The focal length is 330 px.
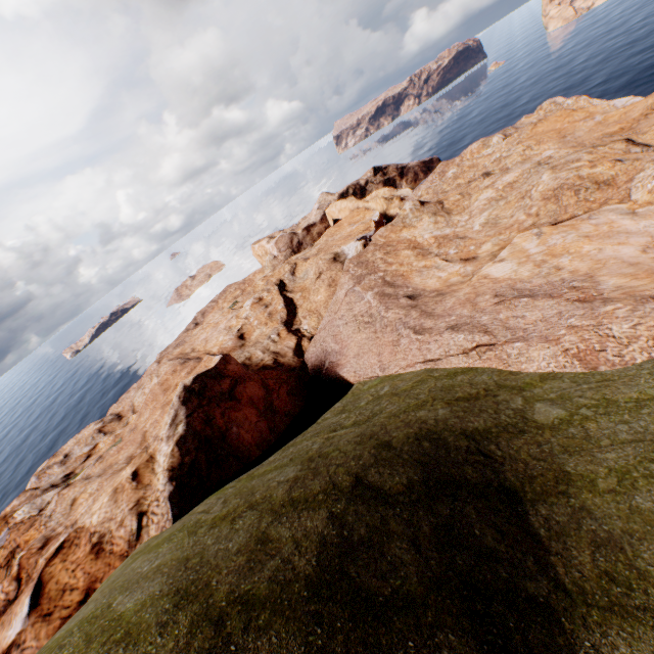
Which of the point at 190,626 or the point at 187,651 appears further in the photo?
the point at 190,626

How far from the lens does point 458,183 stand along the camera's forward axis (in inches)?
1805

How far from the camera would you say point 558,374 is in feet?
51.4

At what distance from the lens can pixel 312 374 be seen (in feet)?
106

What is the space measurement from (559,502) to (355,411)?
11571 mm

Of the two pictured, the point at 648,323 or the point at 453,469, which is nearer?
the point at 453,469

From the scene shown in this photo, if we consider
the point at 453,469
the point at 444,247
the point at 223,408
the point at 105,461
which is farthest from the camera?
the point at 444,247

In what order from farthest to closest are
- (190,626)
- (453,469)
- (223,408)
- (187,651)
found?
(223,408)
(453,469)
(190,626)
(187,651)

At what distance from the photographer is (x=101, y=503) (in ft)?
52.4

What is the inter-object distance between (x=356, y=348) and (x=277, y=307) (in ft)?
60.6

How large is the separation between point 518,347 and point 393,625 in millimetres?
15042

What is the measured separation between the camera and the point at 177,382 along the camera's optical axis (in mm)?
36000

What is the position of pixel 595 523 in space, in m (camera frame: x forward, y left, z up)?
(8.88, -7.28, -5.34)

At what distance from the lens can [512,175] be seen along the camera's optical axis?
113ft

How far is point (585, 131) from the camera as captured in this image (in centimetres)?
3412

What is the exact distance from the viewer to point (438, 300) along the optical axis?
2505 centimetres

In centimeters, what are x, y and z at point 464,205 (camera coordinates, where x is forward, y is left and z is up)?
(3819, -1605, 1414)

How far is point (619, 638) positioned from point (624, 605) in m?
0.76

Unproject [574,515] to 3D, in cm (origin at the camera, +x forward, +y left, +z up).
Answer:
(916, -694, -528)

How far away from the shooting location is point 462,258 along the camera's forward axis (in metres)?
29.7

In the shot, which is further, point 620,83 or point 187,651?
point 620,83

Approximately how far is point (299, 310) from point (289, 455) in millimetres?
29462

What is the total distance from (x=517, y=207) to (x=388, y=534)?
30.8 meters
